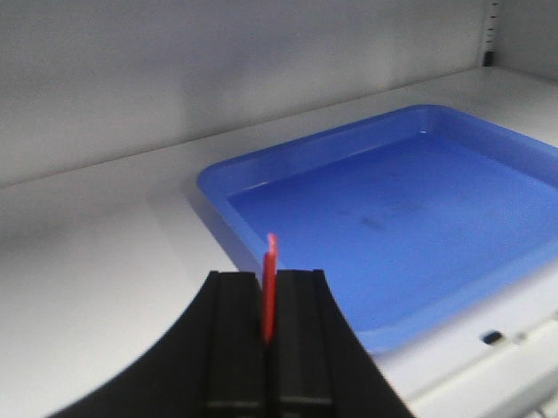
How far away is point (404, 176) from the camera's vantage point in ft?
1.49

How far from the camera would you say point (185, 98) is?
0.55m

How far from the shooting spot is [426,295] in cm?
31.7

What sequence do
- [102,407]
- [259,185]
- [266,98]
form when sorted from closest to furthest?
[102,407] → [259,185] → [266,98]

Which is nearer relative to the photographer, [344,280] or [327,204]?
[344,280]

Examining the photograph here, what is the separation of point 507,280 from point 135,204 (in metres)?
0.33

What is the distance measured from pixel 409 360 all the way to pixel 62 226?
12.95 inches

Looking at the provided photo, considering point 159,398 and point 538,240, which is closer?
point 159,398

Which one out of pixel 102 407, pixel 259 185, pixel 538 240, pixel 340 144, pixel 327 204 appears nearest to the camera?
pixel 102 407

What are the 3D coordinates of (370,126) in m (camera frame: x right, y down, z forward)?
(0.104, -0.095, 0.503)

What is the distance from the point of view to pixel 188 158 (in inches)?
20.62

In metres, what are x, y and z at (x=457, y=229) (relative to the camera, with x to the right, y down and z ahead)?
(0.150, 0.017, 0.378)

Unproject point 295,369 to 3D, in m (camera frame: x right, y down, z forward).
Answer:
(0.003, 0.029, 0.081)

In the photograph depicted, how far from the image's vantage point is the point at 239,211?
413 mm

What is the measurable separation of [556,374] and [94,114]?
0.49 metres

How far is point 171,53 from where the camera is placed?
51.1 cm

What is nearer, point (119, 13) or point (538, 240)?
point (538, 240)

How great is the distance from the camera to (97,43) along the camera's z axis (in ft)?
1.54

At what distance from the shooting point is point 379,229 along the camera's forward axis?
38.3 cm

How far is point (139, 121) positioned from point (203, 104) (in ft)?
0.28

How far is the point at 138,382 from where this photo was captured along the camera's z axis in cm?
7.3

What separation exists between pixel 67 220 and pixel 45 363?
0.564 feet

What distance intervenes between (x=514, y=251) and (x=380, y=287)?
116 mm
